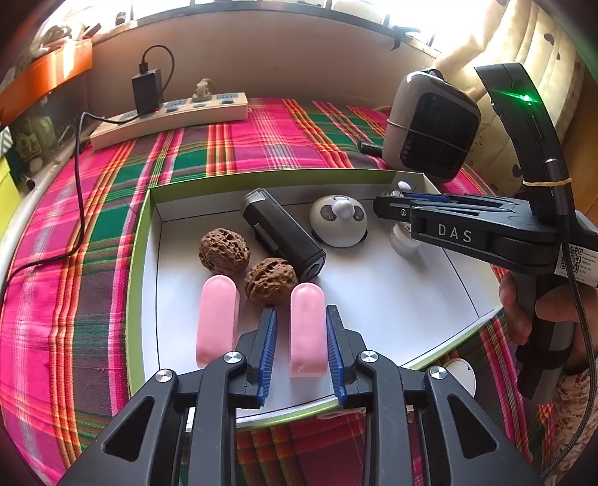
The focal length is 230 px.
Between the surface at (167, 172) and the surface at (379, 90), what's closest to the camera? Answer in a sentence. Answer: That would be the surface at (167, 172).
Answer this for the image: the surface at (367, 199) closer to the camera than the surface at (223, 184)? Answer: no
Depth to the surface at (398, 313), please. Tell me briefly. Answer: Close to 143 mm.
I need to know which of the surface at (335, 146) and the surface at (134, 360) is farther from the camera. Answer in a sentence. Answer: The surface at (335, 146) is further away.
